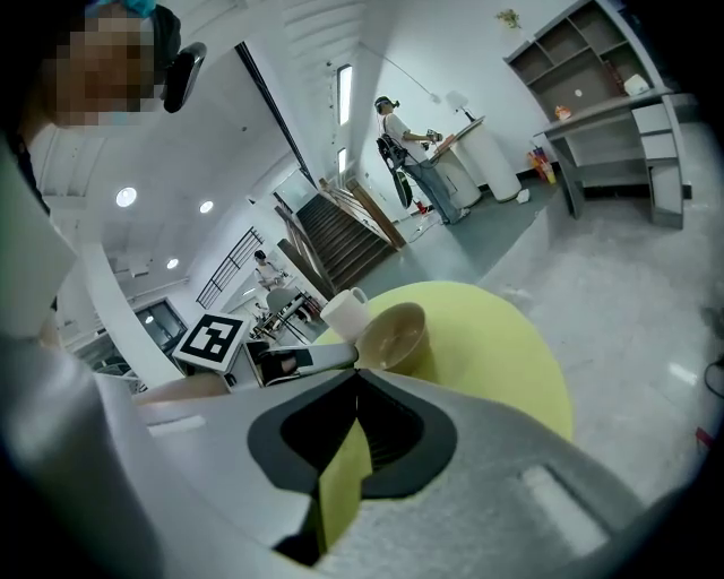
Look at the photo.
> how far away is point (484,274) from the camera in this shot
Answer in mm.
approx. 857 mm
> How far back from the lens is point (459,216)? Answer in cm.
approx. 168.0 cm
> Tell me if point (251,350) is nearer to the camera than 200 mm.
yes
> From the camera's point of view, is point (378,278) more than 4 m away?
no
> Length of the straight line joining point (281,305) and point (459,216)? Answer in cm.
approx. 238.3 cm
